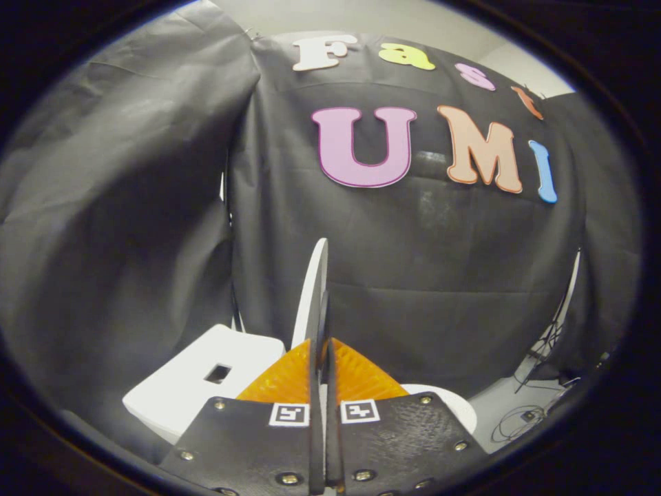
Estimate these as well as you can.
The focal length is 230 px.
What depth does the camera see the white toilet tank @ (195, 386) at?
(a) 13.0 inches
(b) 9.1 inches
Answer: (b)
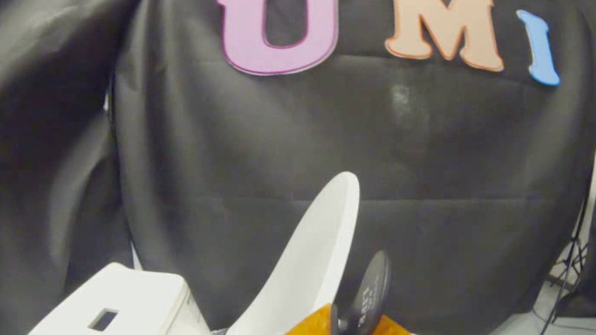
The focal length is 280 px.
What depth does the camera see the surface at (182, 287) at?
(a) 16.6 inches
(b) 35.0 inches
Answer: (a)
